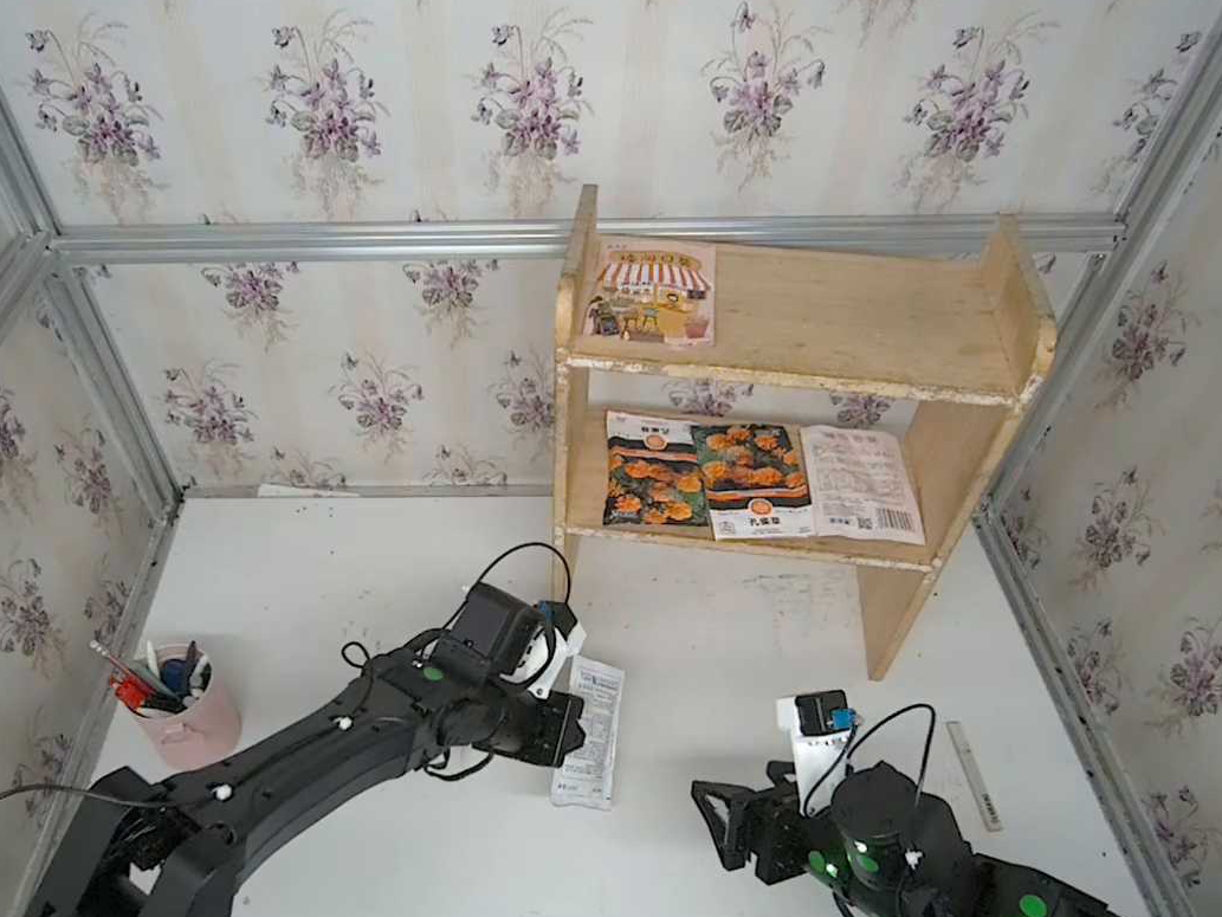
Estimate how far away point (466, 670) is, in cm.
67.8
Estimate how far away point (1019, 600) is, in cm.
114.8
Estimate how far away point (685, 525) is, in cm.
89.5
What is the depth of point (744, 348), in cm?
74.8
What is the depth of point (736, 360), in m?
0.73
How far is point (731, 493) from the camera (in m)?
0.93
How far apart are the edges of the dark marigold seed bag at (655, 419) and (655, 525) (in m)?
0.15
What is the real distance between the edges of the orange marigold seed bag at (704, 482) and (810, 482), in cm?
11.5
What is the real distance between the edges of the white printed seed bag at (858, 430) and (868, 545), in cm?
15.4
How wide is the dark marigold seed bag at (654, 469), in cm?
11.4
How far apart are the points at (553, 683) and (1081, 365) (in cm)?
81.1
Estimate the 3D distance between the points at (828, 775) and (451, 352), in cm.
72.3
